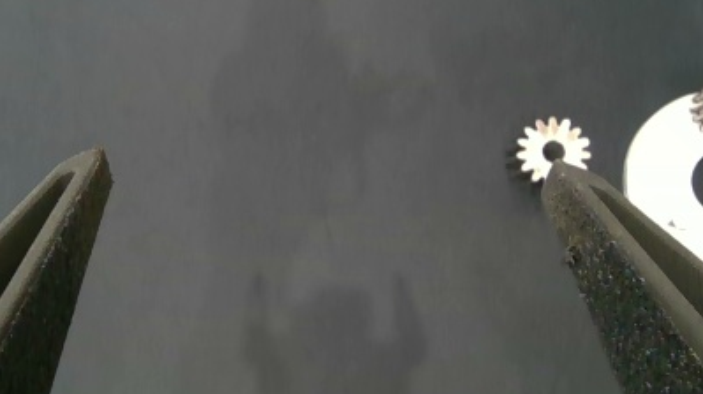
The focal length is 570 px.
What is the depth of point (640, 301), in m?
0.091
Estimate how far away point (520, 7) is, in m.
0.451
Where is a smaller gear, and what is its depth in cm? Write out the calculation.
Pixel: (552, 141)
Endpoints: (516, 156), (584, 137)
Size in the image = √((584 − 516)² + (156 − 137)²) = 71 px
Actual size ≈ 4.9 cm
Distance = focal length × actual size ÷ size in the image = 570 × 4.9 ÷ 71 = 39.3 cm
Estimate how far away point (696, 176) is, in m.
0.421
